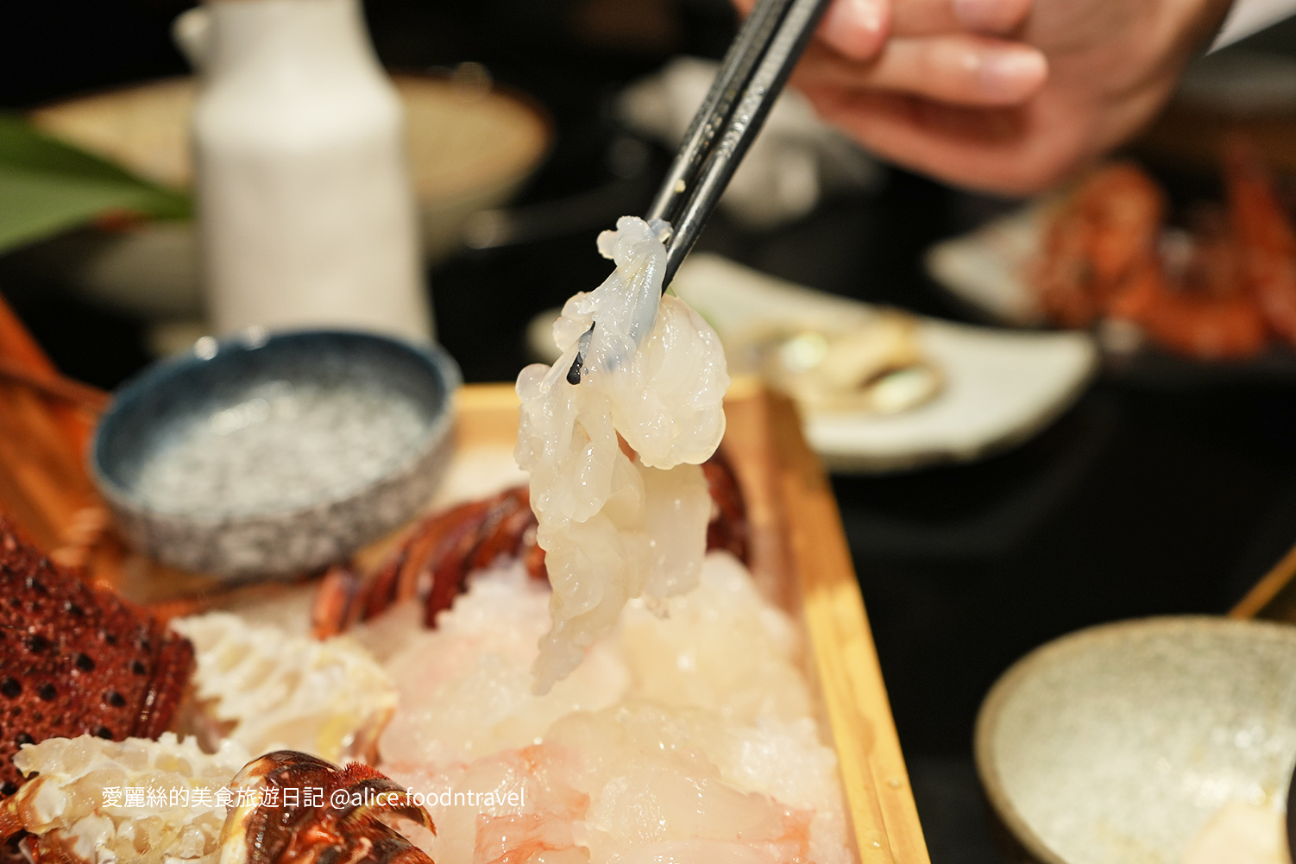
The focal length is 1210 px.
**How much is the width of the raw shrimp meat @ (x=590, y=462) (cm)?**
That'd be about 3.4 cm.

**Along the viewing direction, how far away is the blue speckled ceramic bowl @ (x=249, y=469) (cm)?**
Close to 30.8 cm.

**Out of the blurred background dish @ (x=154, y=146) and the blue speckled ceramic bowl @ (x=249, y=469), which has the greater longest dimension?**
Probably the blurred background dish.

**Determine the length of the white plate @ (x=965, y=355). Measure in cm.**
Maybe 17.3 cm.

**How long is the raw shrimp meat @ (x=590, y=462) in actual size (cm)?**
8.7 cm, roughly.

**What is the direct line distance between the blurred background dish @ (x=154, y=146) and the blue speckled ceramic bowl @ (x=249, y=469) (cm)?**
22.6 cm

